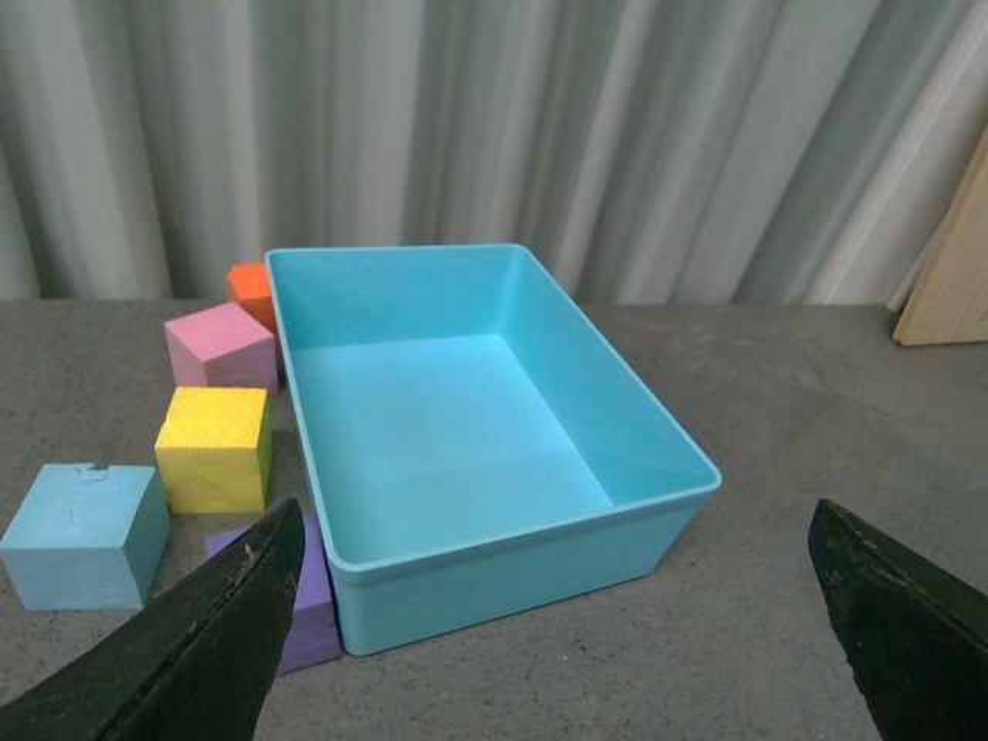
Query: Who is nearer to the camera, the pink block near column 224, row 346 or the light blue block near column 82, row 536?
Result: It's the light blue block.
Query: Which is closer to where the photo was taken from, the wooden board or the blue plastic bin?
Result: Going with the blue plastic bin.
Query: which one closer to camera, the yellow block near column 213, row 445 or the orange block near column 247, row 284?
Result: The yellow block is the nearer one.
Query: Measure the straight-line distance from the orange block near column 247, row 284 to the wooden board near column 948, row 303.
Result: About 0.859 m, straight-line.
